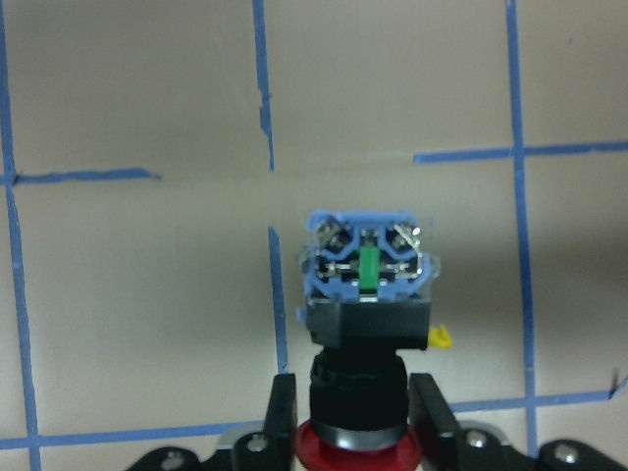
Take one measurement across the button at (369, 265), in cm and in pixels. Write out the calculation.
Actual span ~ 1.2 cm
Opposite edges: (369, 246), (369, 289)
Span in the image = 289 - 246 = 43 px
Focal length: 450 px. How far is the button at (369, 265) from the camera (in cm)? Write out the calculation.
Distance from the camera = focal length * actual span / span in the image = 450 * 1.2 / 43 = 12.6 cm
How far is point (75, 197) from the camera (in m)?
0.434
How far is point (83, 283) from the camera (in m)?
0.436
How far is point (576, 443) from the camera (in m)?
0.106
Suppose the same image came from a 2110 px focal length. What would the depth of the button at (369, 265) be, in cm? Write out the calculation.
Distance from the camera = focal length * actual span / span in the image = 2110 * 1.2 / 43 = 58.9 cm
